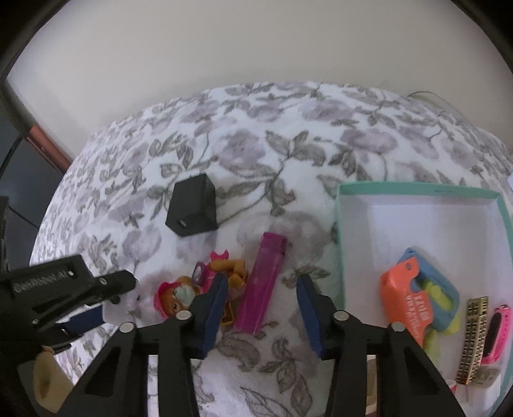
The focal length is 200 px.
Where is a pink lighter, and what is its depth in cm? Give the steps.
Position in the image: (252, 310)
Endpoints: (248, 278), (273, 287)
Size in pixels = √((273 - 248)² + (287 - 278)²) = 27 px
Actual size ≈ 2.0 cm
Depth = focal length × actual size / size in pixels = 200 × 2.0 / 27 = 14.8 cm
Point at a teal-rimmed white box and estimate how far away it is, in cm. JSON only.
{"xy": [396, 209], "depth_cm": 14.7}
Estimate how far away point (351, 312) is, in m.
0.124
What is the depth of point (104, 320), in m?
0.115
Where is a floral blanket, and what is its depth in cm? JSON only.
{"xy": [275, 148], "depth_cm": 20.9}
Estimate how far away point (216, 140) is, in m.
0.240
